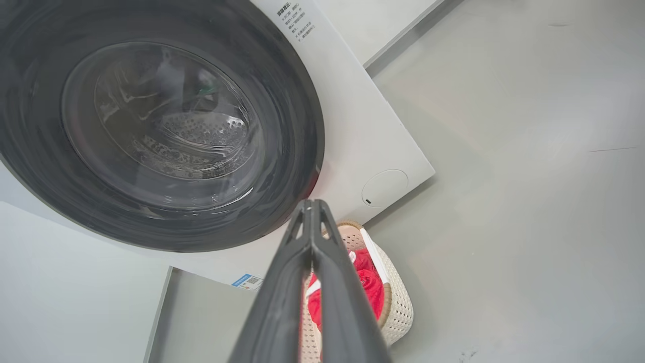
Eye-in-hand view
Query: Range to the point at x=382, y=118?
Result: 475 mm
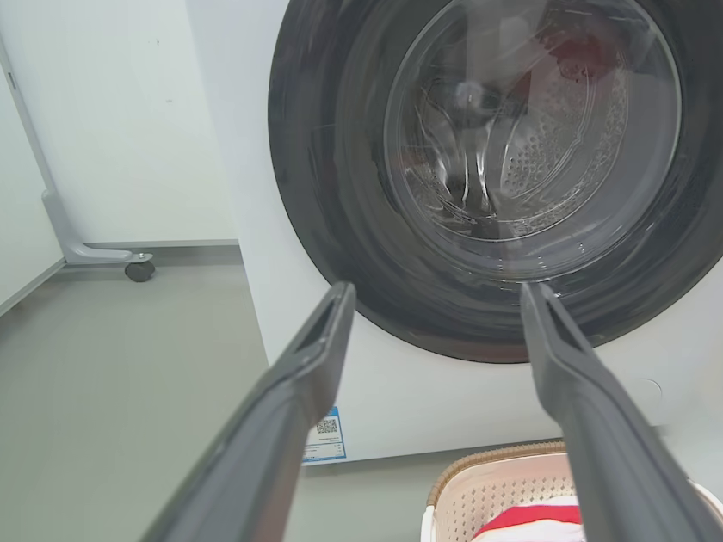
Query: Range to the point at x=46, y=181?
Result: 1311 mm
